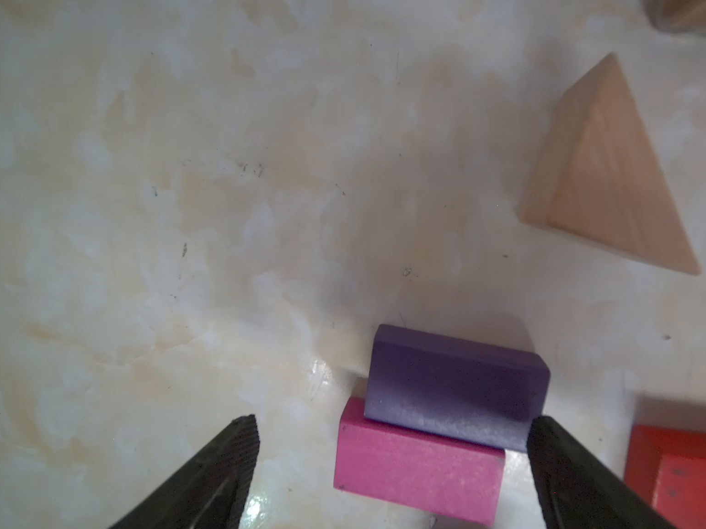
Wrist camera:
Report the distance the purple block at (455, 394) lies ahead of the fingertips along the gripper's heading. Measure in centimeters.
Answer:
1.4 cm
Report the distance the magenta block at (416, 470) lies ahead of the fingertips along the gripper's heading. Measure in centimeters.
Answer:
0.6 cm
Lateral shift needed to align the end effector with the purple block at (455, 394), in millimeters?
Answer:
24 mm to the right
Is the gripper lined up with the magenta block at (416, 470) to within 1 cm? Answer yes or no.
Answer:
no
